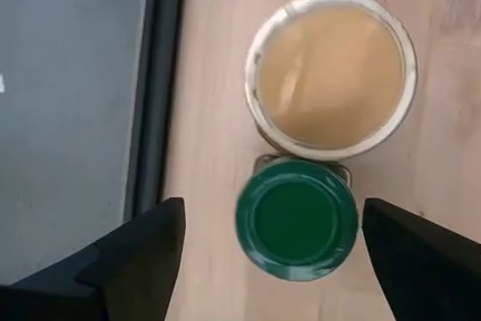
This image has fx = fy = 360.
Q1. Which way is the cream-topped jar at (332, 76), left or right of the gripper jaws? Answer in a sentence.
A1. The cream-topped jar at (332, 76) is positioned to the gripper's right.

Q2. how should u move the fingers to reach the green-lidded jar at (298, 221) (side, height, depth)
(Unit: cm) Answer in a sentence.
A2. Reaching the green-lidded jar at (298, 221) means the fingers travel 0.9 centimetres right, 1.0 centimetres down and 1.5 centimetres forward.

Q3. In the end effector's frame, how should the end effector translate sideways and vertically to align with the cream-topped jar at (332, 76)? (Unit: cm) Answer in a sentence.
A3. In the end effector's frame, pointing the fingers straight at the cream-topped jar at (332, 76) calls for a shift of 2.0 centimetres right and 3.8 centimetres up.

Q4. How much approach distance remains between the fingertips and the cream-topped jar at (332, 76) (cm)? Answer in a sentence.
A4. Along the gripper's pointing direction, the cream-topped jar at (332, 76) lies ahead of the fingertips by 2.8 centimetres.

